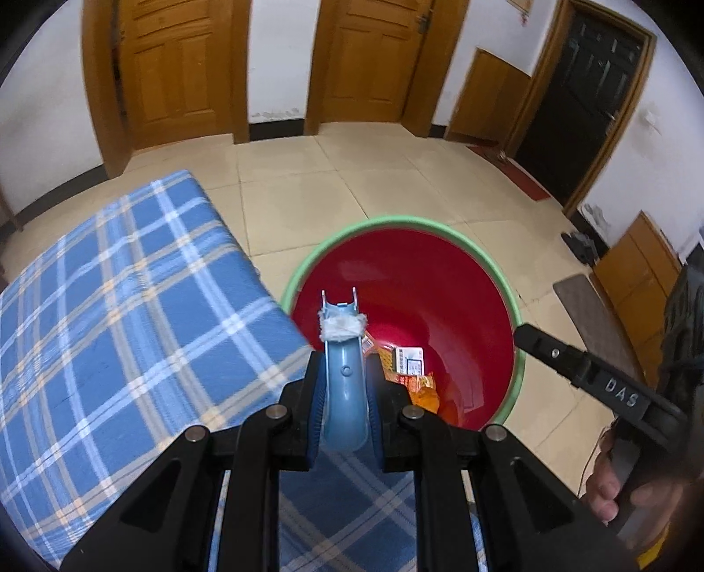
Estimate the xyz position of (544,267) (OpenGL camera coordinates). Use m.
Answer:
(1.032, 0.122, -1.154)

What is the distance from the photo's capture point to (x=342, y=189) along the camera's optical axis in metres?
1.22

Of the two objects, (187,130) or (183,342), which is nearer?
(183,342)

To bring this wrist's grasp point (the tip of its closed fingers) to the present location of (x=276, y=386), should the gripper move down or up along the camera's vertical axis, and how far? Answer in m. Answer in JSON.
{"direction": "down", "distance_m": 0.024}

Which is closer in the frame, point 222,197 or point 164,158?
point 222,197

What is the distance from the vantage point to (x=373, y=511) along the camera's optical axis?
0.12 m

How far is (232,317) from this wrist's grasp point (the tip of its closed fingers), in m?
0.09

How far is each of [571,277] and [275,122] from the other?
197.9cm

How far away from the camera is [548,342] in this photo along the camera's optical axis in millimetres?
137

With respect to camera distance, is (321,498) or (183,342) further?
(183,342)

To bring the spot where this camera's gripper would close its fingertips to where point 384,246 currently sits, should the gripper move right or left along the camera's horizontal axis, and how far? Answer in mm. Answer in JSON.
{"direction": "right", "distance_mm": 41}

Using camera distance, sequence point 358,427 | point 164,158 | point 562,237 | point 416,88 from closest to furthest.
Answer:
1. point 358,427
2. point 164,158
3. point 562,237
4. point 416,88

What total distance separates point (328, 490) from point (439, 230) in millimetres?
264

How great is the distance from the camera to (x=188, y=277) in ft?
0.62

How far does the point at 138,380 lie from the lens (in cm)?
13.5

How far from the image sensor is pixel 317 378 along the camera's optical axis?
0.10 meters

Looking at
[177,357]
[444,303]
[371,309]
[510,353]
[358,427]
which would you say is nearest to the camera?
[358,427]

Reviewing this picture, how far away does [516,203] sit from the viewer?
1496 millimetres

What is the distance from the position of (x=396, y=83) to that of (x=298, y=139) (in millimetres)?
942

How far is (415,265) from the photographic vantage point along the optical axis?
0.33 meters

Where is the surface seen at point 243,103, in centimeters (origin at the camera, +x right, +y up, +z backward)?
(-60.2, 107.2, -119.3)

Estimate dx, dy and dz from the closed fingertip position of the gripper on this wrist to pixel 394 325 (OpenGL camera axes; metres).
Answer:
(0.077, -0.023, -0.319)

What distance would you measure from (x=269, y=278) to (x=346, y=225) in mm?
392

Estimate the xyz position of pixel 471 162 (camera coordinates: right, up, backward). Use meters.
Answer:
(0.926, 0.972, -1.730)

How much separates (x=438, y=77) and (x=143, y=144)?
6.997 feet

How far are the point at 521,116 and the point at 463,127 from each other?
63.3 cm

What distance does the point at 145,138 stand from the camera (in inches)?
48.90
